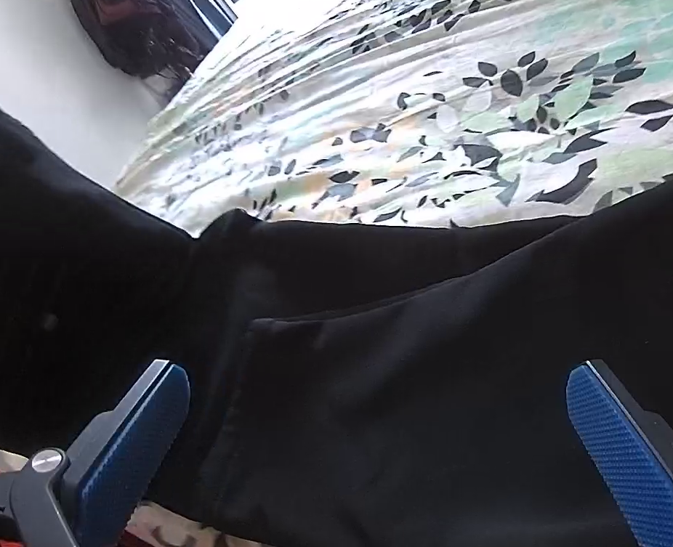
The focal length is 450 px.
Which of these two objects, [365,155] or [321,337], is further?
[365,155]

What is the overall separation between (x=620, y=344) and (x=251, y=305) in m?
0.24

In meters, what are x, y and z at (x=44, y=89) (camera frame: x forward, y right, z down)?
(1.896, -1.609, -0.937)

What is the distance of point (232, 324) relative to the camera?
31.6 centimetres

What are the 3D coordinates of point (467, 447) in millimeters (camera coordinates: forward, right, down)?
(184, 57, 79)

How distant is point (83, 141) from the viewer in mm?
2112

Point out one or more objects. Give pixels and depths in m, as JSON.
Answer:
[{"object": "black soft-cloth pants", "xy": [442, 353], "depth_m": 0.205}, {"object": "leaf-printed quilted bedspread", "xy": [588, 41], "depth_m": 0.325}]

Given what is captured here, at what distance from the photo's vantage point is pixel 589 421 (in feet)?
0.31

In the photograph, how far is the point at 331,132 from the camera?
1.527ft

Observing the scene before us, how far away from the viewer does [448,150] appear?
1.105ft

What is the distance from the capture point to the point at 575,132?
26.7 centimetres

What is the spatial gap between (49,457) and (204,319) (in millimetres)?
269

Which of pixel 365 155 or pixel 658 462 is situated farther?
pixel 365 155

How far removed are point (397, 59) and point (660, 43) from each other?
1.012ft

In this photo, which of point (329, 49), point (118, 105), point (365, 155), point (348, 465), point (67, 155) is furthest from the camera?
point (118, 105)

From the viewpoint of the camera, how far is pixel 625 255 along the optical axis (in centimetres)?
16.4

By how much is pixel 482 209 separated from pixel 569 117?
109 millimetres

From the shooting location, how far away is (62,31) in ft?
6.42
